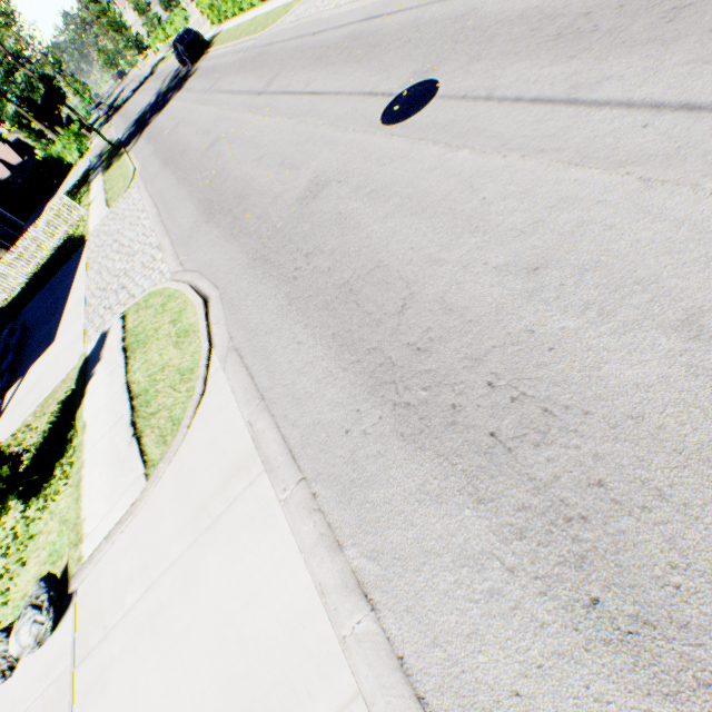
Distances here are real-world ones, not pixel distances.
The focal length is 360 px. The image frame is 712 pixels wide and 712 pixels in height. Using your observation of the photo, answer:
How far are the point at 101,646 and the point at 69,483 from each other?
329 cm

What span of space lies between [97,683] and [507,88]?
351 inches

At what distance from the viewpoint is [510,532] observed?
254 cm

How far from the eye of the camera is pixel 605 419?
2.56m

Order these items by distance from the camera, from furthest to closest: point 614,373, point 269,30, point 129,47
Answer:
point 129,47, point 269,30, point 614,373

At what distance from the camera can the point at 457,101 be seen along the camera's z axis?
5.54 meters

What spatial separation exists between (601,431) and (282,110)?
36.6 feet

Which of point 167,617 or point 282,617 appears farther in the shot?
point 167,617

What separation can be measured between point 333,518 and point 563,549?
1.85 metres

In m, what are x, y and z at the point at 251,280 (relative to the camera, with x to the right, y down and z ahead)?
(-1.83, -1.32, 6.25)

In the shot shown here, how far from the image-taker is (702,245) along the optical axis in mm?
2777

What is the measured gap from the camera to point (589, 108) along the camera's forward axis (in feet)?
13.3

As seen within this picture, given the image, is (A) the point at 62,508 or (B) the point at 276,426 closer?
(B) the point at 276,426

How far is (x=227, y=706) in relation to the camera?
9.71 feet

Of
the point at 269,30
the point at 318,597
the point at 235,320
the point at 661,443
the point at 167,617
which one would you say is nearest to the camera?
the point at 661,443

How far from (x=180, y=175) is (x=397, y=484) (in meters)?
13.6

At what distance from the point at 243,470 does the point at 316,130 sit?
7.42 m

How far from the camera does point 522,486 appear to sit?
2635 mm

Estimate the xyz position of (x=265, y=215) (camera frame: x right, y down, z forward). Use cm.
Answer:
(-186, -288, 729)

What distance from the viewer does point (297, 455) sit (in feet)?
12.6

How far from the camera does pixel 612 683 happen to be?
197 cm

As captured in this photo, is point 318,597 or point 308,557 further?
point 308,557

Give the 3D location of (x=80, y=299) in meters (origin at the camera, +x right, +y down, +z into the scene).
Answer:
(-9.06, -1.85, 11.71)
